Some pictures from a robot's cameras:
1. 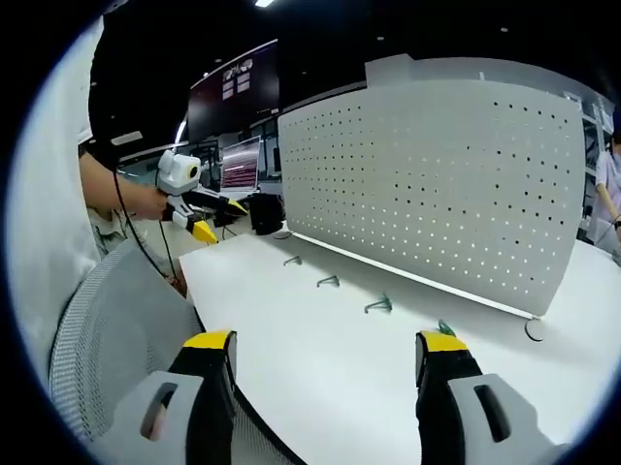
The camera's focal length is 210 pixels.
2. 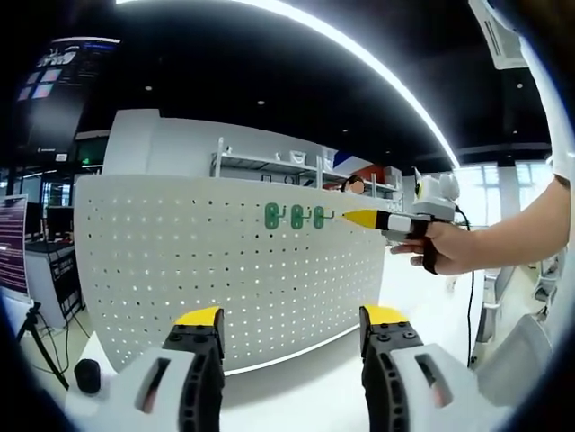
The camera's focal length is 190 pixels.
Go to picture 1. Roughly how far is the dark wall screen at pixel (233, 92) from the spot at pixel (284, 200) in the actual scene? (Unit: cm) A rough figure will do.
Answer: Roughly 56 centimetres.
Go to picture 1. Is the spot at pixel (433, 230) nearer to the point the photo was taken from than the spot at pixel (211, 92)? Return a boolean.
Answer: True
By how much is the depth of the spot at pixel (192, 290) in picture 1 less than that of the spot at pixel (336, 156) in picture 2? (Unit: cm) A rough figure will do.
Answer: 363 centimetres.
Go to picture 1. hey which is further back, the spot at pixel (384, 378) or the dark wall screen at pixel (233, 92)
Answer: The dark wall screen at pixel (233, 92).
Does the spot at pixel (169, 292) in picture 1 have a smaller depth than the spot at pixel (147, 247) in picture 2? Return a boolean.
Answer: False
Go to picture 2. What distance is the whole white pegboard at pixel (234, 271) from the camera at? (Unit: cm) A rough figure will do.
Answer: Roughly 29 centimetres.
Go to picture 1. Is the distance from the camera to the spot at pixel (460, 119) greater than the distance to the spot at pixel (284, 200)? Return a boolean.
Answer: False
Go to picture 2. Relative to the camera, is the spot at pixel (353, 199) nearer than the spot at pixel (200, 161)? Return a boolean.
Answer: True
